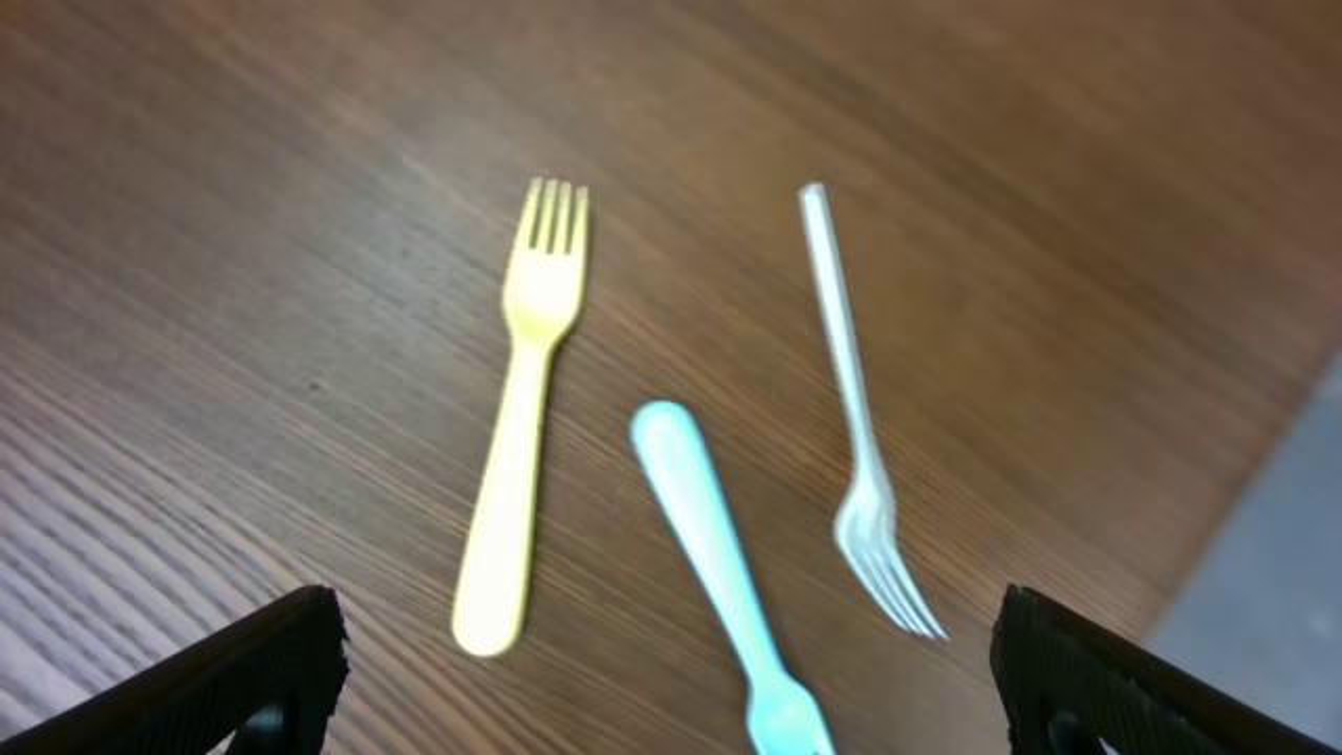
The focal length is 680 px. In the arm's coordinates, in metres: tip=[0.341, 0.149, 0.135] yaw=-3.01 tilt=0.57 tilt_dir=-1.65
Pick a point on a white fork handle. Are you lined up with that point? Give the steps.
White fork handle: at (663, 430)
Where the gripper would land: (614, 517)
Offset right in the image ≈ 0.017 m
Offset up in the image ≈ 0.030 m
Image right, in the arm's axes = (cos(yaw), sin(yaw)) = (cos(-3.01), sin(-3.01)) = (-0.991, -0.131)
Image up, in the arm's axes = (-sin(yaw), cos(yaw)) = (0.131, -0.991)
Move = offset right * image right + offset up * image up = 0.017 * (-0.991, -0.131) + 0.030 * (0.131, -0.991) = (-0.013, -0.032) m
Target = tip + move = (0.341, 0.149) + (-0.013, -0.032) = (0.328, 0.117) m
Length of the move = sqrt((-0.013)^2 + (-0.032)^2) = 0.035 m
Lined up (within 0.02 m)? 0.035 >= 0.02, so no
